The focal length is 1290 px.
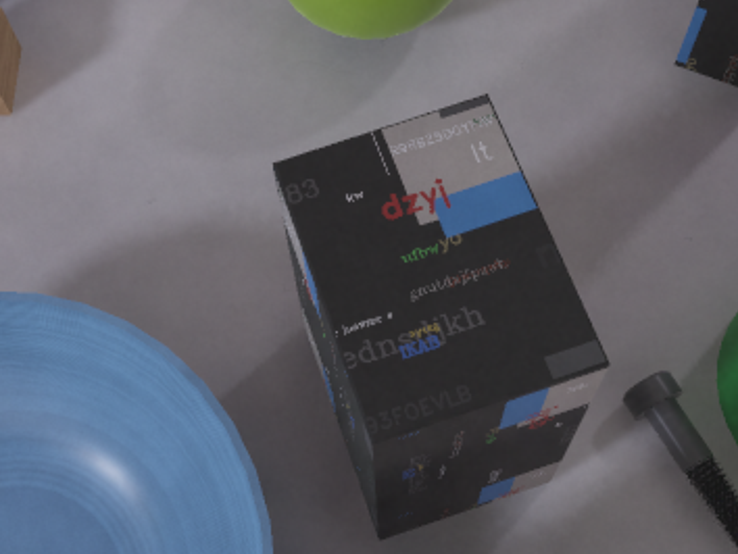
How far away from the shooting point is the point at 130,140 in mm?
495

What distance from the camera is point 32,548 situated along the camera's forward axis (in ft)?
1.431

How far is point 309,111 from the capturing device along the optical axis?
498 millimetres

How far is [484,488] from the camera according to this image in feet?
1.362

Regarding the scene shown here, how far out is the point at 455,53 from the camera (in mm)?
506

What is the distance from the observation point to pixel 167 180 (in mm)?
488

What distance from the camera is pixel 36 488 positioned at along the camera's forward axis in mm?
443

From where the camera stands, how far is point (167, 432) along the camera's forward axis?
1.393ft

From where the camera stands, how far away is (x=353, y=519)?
0.442 metres
